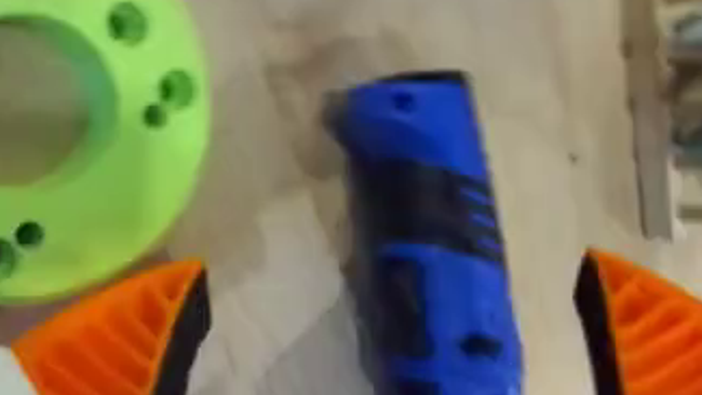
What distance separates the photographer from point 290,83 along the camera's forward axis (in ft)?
0.79

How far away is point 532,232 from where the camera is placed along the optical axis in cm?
32.5

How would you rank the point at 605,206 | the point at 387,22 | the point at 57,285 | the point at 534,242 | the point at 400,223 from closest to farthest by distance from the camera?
the point at 57,285
the point at 400,223
the point at 387,22
the point at 534,242
the point at 605,206

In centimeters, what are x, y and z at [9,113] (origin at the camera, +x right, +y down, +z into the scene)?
(-7.8, -1.9, 18.4)

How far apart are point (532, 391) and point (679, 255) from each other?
0.13m

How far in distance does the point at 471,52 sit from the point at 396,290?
0.10 metres

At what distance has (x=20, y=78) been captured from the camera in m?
0.18

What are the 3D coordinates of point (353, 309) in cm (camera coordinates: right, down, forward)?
(0.1, 3.8, 26.5)

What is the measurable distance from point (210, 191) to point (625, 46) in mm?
219

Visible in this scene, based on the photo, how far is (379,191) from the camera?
0.24 m

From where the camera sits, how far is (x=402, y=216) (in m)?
0.24

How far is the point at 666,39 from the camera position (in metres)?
0.35

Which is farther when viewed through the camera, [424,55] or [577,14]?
[577,14]

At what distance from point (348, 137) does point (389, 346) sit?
0.07 metres

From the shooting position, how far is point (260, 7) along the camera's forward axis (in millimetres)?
230

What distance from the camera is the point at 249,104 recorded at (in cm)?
23.1

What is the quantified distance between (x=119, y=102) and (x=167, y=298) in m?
0.05

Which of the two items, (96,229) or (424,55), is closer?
(96,229)

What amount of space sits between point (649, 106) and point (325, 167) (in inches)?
7.16

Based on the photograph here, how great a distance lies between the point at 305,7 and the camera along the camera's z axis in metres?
0.24

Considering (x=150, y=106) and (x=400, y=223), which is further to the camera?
(x=400, y=223)

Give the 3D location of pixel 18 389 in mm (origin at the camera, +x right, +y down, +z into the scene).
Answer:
(-68, 39, 161)

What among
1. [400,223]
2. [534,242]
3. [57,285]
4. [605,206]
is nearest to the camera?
[57,285]
